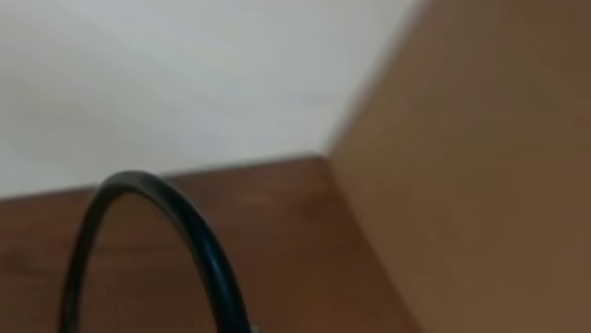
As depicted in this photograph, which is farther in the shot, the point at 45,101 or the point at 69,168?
the point at 69,168

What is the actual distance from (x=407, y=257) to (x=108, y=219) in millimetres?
384

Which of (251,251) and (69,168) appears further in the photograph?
(251,251)

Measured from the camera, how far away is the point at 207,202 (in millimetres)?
726

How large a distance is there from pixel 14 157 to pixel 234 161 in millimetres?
304

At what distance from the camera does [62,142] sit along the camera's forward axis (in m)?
0.586

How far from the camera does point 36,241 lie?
23.47 inches

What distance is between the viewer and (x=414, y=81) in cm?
68.2

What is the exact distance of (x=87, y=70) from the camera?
0.523m

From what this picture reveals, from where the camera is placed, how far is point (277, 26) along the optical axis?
60.0 cm

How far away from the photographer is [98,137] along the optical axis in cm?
60.7

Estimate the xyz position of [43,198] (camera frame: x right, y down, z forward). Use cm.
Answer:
(-30.1, 3.8, 63.3)

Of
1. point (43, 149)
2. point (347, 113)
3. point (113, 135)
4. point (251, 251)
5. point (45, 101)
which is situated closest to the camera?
point (45, 101)

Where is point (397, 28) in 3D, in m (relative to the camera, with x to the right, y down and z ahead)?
(0.121, -0.167, 0.697)

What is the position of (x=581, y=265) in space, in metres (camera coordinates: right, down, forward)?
(0.267, 0.094, 0.542)

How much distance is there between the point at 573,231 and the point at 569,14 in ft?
0.650

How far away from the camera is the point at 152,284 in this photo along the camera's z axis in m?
0.622

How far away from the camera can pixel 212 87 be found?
63.1 cm

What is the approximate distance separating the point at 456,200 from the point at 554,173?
0.398 feet

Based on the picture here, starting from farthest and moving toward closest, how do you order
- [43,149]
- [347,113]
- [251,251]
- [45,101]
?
[347,113] → [251,251] → [43,149] → [45,101]

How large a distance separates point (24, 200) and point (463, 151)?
0.506 metres

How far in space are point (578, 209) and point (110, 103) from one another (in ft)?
1.543

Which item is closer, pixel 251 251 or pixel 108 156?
pixel 108 156
